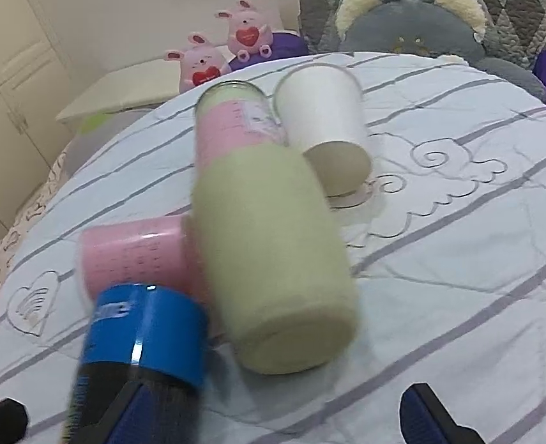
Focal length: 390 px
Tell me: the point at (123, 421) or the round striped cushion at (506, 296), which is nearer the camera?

The point at (123, 421).

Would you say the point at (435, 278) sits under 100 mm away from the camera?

Nope.

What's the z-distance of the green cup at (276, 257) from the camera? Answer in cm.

16.6 cm.

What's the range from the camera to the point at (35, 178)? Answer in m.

1.753 m.

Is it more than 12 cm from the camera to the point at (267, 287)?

Yep.

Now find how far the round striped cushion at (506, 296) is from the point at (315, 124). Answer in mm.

158 mm.

